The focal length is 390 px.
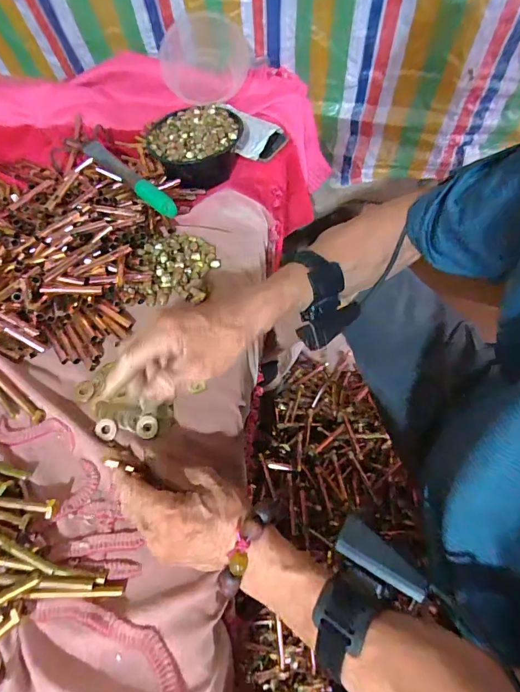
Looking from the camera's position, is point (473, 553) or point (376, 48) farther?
point (376, 48)

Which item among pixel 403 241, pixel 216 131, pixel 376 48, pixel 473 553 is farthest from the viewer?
pixel 376 48

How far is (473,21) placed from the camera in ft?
2.167

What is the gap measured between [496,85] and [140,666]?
1.043 m

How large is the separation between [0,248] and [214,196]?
338mm

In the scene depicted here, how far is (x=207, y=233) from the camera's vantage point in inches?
23.43

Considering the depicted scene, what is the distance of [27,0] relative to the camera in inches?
25.60

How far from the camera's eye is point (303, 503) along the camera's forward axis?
66.9 centimetres

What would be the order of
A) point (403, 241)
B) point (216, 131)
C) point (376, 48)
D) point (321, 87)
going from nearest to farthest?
point (403, 241) < point (216, 131) < point (376, 48) < point (321, 87)

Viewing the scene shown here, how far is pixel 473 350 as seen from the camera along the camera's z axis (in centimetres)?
51.6

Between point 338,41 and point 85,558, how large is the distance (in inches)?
37.39

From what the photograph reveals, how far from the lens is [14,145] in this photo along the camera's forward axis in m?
0.753

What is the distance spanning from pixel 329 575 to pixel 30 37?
106.7 cm

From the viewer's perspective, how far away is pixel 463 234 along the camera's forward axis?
333mm

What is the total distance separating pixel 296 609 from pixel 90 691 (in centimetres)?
17.3

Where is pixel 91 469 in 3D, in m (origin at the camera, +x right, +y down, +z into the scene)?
(-0.183, 0.129, 0.412)

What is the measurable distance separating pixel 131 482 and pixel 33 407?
192mm

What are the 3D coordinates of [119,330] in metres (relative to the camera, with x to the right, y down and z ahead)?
(-0.189, -0.024, 0.501)

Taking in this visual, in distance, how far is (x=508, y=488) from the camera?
312mm

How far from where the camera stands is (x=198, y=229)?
0.601 m

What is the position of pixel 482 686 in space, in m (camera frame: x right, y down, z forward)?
(0.130, 0.201, 0.265)

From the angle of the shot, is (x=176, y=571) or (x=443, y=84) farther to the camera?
(x=443, y=84)

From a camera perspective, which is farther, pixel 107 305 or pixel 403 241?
pixel 107 305
